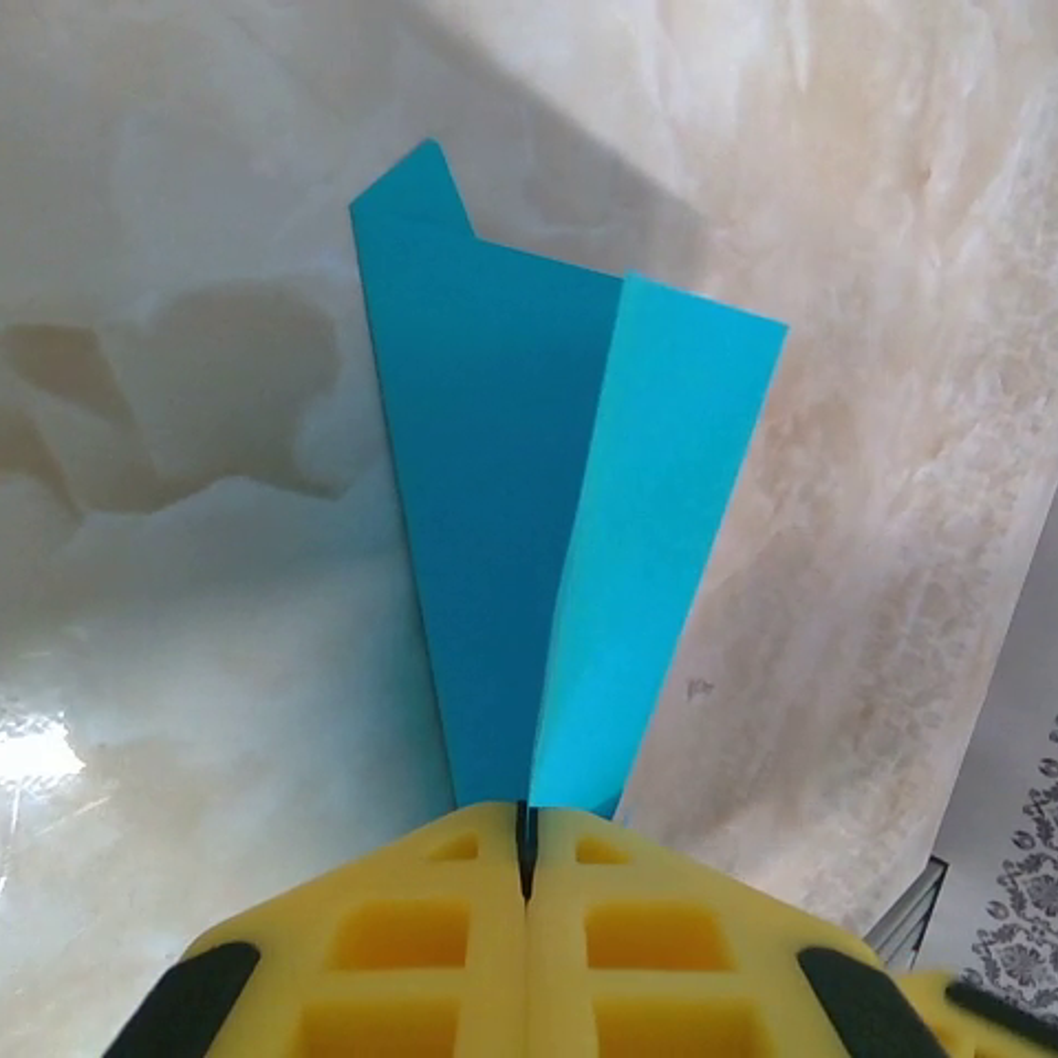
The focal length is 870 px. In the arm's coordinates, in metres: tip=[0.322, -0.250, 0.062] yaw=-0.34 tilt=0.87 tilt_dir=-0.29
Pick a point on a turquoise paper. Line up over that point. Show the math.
Turquoise paper: at (571, 406)
Where the gripper would land: (271, 691)
Error right in the picture ≈ 0.023 m
Error up in the picture ≈ 0.042 m
Picture right, in the arm's axes = (cos(yaw), sin(yaw)) = (cos(-0.34), sin(-0.34)) = (0.943, -0.333)
Picture up, in the arm's axes = (-sin(yaw), cos(yaw)) = (0.333, 0.943)
Move = error right × picture right + error up × picture up = 0.023 × (0.943, -0.333) + 0.042 × (0.333, 0.943) = (0.036, 0.032) m
New position = tip + move = (0.322, -0.250) + (0.036, 0.032) = (0.358, -0.218) m
Distance to move = √(0.036² + 0.032²) = 0.048 m
Lined up before moving (within 0.02 m)? 0.048 ≥ 0.02, so no
